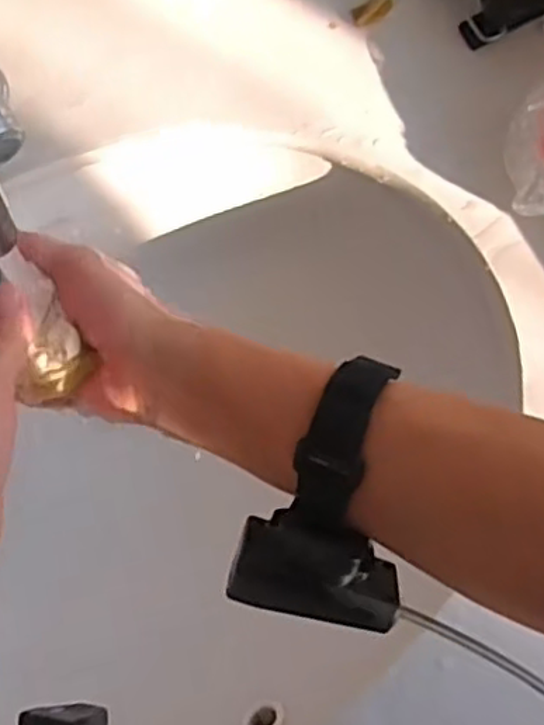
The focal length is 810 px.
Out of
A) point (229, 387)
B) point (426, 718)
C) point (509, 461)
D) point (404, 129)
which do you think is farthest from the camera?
point (404, 129)

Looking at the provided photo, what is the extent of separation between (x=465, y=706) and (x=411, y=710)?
2.8 centimetres

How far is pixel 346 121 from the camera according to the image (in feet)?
1.650

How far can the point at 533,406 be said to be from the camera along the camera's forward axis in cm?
46.4

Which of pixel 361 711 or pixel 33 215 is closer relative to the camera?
pixel 361 711

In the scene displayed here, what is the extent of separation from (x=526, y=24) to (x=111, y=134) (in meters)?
0.275

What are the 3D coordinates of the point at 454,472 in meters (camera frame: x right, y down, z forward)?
(0.067, 0.040, 0.303)

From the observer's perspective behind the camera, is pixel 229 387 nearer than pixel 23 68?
Yes

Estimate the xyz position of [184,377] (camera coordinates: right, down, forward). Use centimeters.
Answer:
(-3.8, 0.6, 35.4)

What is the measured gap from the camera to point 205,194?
0.540m

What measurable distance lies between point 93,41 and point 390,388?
328mm

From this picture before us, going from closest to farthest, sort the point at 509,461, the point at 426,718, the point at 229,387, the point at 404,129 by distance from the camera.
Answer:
the point at 509,461 < the point at 229,387 < the point at 426,718 < the point at 404,129

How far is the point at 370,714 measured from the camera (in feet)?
1.462

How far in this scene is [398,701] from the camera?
44.3 centimetres

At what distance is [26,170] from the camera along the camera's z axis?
51.0 centimetres

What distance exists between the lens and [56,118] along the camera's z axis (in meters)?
0.503

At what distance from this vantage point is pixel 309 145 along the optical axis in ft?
1.636

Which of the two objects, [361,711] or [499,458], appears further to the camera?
[361,711]

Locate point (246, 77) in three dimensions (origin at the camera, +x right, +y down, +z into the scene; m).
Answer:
(-0.016, -0.186, 0.513)

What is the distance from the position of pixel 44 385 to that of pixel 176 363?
77 mm

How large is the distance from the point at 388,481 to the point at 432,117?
11.39 inches

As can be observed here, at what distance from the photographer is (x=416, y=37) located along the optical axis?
0.509 meters
